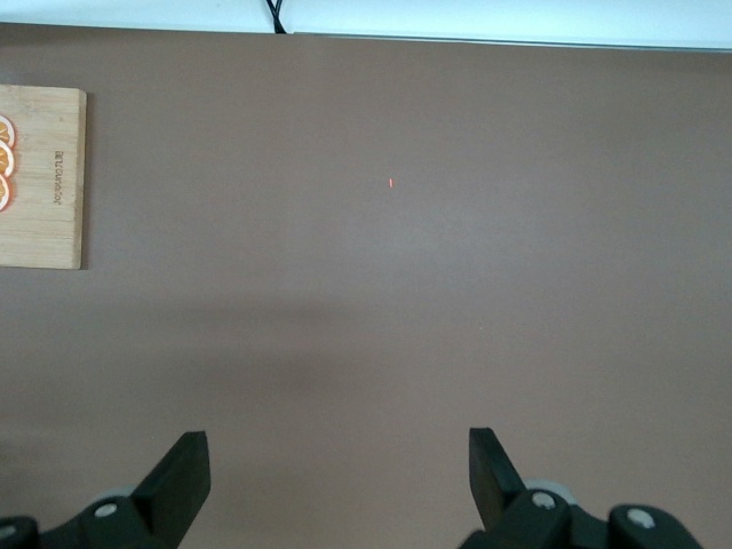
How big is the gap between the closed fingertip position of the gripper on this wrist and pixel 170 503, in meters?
0.061

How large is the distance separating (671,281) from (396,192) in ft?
1.285

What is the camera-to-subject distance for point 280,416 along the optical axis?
59.6 cm

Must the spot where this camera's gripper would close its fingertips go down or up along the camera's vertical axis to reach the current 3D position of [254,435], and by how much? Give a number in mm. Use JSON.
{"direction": "down", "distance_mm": 155}

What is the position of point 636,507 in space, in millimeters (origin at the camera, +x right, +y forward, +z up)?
(61, 100, -53)

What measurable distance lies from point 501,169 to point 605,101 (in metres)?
0.168

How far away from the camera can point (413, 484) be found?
59.8 cm

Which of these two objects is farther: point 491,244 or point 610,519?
point 491,244

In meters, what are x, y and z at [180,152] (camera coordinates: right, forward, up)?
(-0.253, 0.590, 0.166)

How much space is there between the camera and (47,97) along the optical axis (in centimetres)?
57.2

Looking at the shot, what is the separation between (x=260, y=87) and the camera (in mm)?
588

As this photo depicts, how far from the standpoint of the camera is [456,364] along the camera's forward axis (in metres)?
0.595

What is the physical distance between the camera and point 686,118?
58.8 centimetres

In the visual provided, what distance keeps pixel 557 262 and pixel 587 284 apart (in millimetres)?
50

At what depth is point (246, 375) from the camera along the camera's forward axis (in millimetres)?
595

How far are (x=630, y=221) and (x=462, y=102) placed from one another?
27.7 centimetres

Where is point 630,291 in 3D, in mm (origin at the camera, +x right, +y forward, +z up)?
(353, 593, -20)

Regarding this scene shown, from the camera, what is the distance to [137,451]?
597 millimetres

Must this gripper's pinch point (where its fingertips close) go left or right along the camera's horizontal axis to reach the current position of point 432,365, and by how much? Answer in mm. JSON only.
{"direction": "right", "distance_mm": 97}

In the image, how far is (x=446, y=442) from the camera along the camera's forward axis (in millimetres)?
597

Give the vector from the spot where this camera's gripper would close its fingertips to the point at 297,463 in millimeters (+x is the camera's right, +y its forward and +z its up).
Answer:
(-85, 434, -194)

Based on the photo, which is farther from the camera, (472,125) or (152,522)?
(472,125)

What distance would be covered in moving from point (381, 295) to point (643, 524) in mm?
503

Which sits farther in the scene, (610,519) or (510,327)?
(510,327)

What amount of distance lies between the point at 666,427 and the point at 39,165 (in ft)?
2.977
